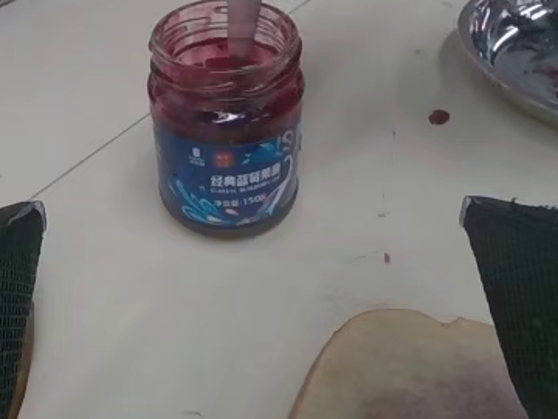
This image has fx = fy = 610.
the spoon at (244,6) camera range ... 0.217 m
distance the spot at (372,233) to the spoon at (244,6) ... 0.103 m
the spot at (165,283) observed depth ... 0.235 m
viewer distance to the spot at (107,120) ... 0.305 m
